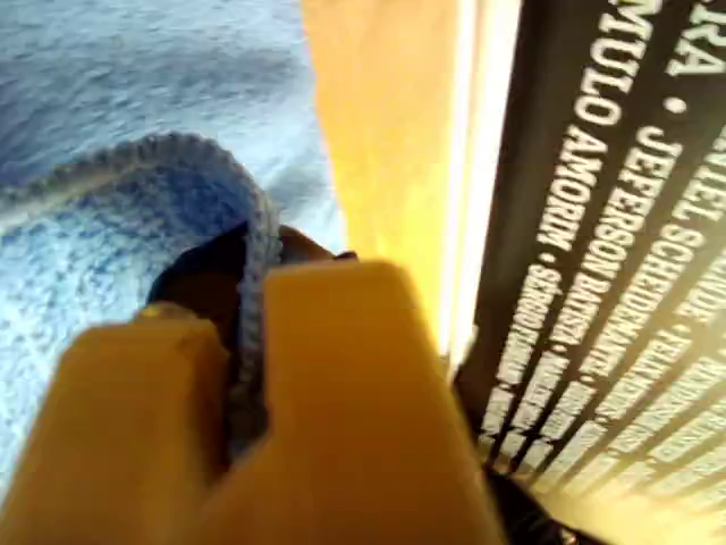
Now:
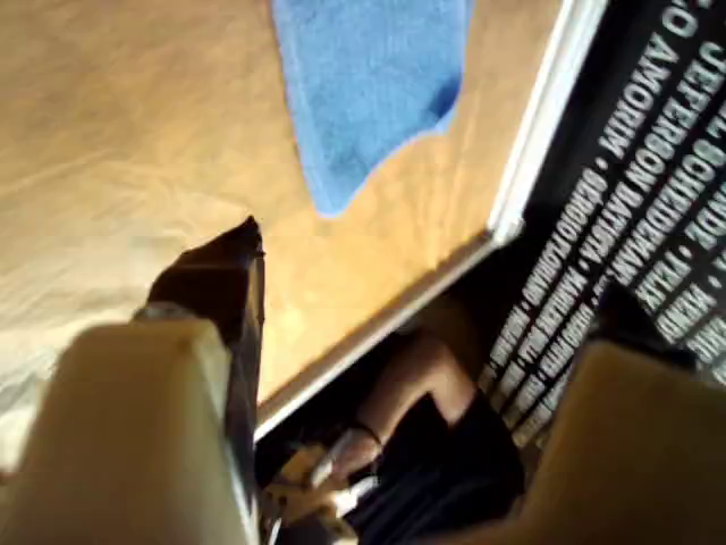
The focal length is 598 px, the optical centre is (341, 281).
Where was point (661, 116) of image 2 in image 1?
[610, 207]
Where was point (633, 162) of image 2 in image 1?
[588, 254]
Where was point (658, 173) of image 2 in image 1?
[624, 260]
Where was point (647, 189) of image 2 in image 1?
[615, 276]
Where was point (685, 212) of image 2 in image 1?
[671, 293]
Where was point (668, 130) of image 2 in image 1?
[623, 219]
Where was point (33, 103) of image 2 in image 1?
out of view
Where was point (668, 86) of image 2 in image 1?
[610, 178]
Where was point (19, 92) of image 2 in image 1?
out of view
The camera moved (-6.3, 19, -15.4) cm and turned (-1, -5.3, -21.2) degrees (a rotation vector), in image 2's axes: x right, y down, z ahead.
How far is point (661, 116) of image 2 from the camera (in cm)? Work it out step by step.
Match in image 1: (610, 207)
Lens distortion: small
With the camera's turn undone = (610, 207) rotated by (1, 5.3, 21.2) degrees = (690, 311)
Disparity in y = 311 - 116 = 195 px
Pixels from centre = 311 - 281 = 30 px
Depth = (focal length × move down - pixels from centre × move ahead) / disparity = (598 × 19 - 30 × (-15.4)) / 195 = (11362 - (-462)) / 195 = 11824 / 195 = 60.6 cm
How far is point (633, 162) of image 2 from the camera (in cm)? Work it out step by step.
Match in image 1: (588, 254)
Lens distortion: small
With the camera's turn undone = (588, 254) rotated by (1, 5.3, 21.2) degrees = (649, 348)
Disparity in y = 348 - 162 = 186 px
Pixels from centre = 348 - 281 = 67 px
Depth = (focal length × move down - pixels from centre × move ahead) / disparity = (598 × 19 - 67 × (-15.4)) / 186 = (11362 - (-1031.8)) / 186 = 12393.8 / 186 = 66.6 cm
